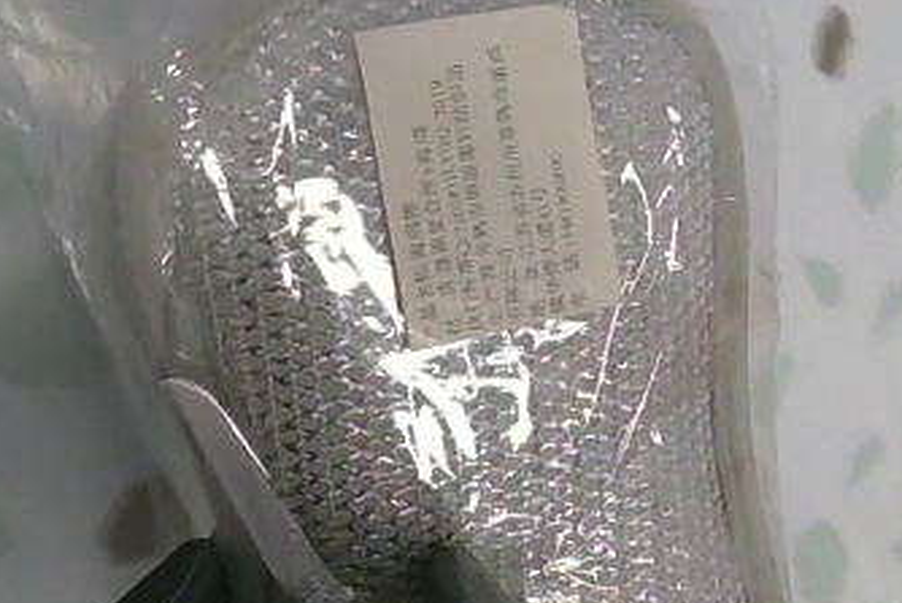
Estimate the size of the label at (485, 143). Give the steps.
True span ≈ 4.2 cm
Opposite edges: (464, 17), (517, 326)
Span in the image = √((517 - 464)² + (326 - 17)²) = 314 px
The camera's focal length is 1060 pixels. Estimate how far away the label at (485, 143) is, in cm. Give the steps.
Depth = focal length · true span / span in the image = 1060 · 4.2 / 314 = 14.2 cm
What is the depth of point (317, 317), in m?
0.138
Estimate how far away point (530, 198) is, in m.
0.143
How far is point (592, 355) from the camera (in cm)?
14.9
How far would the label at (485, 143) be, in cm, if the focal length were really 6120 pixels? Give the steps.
Depth = focal length · true span / span in the image = 6120 · 4.2 / 314 = 81.9 cm
